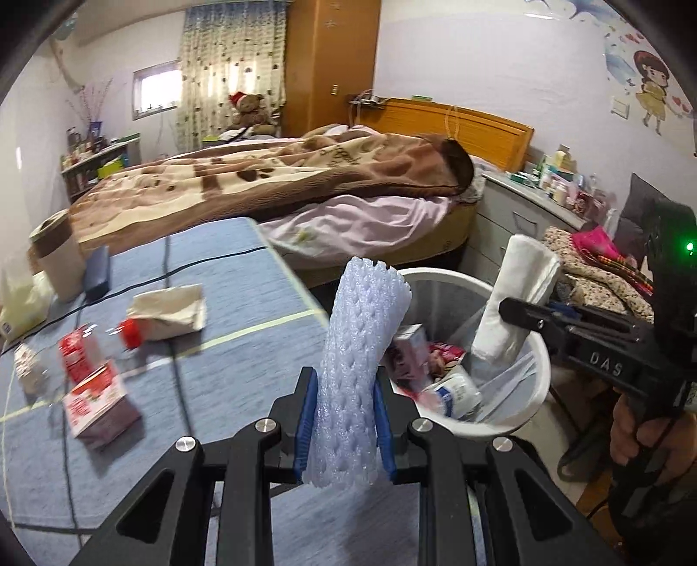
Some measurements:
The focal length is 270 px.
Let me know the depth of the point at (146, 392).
0.188 meters

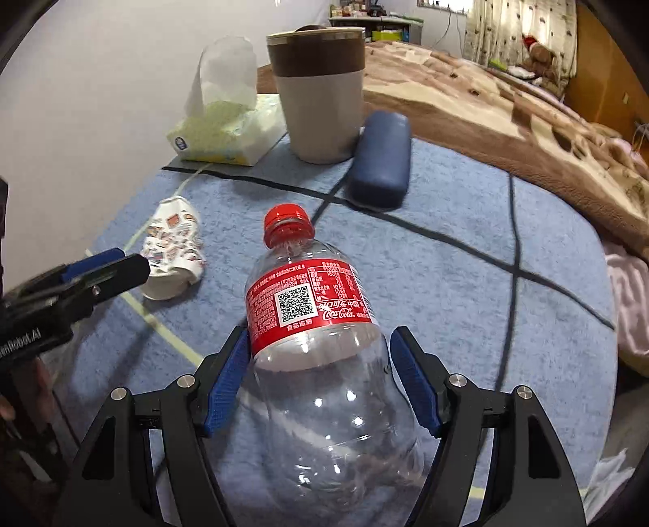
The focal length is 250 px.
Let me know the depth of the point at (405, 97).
0.427 meters

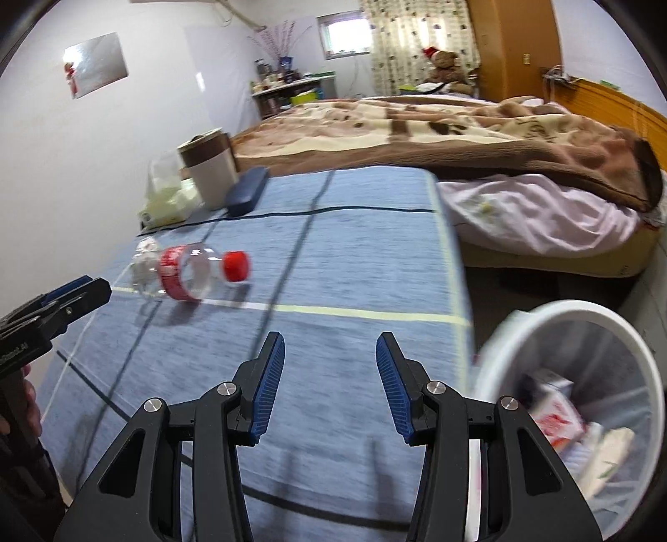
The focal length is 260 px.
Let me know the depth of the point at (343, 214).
0.306 meters

